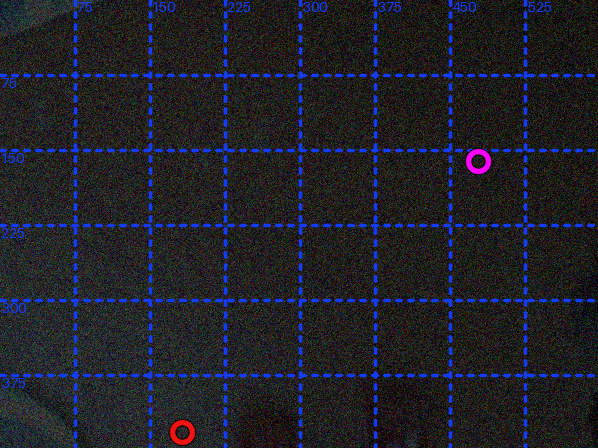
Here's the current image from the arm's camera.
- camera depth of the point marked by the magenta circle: 21.7 centimetres.
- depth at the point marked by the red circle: 22.8 centimetres.
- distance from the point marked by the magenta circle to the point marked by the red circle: 10.6 centimetres.
